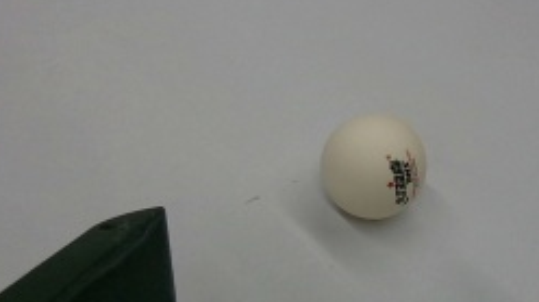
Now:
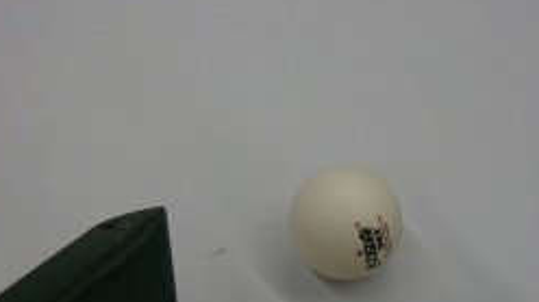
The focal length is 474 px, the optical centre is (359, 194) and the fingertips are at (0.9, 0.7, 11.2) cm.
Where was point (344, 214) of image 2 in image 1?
[374, 153]
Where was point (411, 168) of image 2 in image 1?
[428, 135]
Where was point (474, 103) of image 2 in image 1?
[482, 84]
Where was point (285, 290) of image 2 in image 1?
[316, 231]
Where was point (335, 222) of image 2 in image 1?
[364, 163]
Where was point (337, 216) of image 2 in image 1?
[366, 157]
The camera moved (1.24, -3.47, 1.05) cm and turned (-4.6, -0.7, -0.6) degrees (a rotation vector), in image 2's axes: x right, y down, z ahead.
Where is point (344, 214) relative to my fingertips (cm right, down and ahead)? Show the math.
Match in image 1: (374, 153)
Lens distortion: small
Corrected for the turn = (374, 153) rotated by (4.6, 0.7, 0.6) degrees = (381, 114)
Parallax in y = 114 − 214 = -100 px
Pixels from centre = 114 − 194 = -80 px
Depth = (focal length × move down − pixels from centre × move ahead) ÷ parallax = (474 × (-3.47) − (-80) × 1.05) ÷ (-100) = (-1644.78 − (-84)) ÷ (-100) = -1560.78 ÷ (-100) = 15.6 cm
Right of the camera = (x − centre x) × depth ÷ focal length = (344 − 359) × 15.6 ÷ 474 = -0.5 cm
Down from the camera = (y − centre y) × depth ÷ focal length = (214 − 194) × 15.6 ÷ 474 = 0.7 cm
From the fingertips = (right, down, depth) − fingertips = (-0.5, 0.7, 15.6) − (0.9, 0.7, 11.2) = (-1.4, 0.0, 4.4) cm
Between the fingers? no
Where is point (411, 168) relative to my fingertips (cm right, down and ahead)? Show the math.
Match in image 1: (428, 135)
Lens distortion: small
Corrected for the turn = (428, 135) rotated by (4.6, 0.7, 0.6) degrees = (436, 97)
Parallax in y = 97 − 168 = -71 px
Pixels from centre = 97 − 194 = -97 px
Depth = (focal length × move down − pixels from centre × move ahead) ÷ parallax = (474 × (-3.47) − (-97) × 1.05) ÷ (-71) = (-1644.78 − (-101.85)) ÷ (-71) = -1542.93 ÷ (-71) = 21.7 cm
Right of the camera = (x − centre x) × depth ÷ focal length = (411 − 359) × 21.7 ÷ 474 = 2.4 cm
Down from the camera = (y − centre y) × depth ÷ focal length = (168 − 194) × 21.7 ÷ 474 = -1.2 cm
From the fingertips = (right, down, depth) − fingertips = (2.4, -1.2, 21.7) − (0.9, 0.7, 11.2) = (1.5, -1.9, 10.5) cm
Between the fingers? no
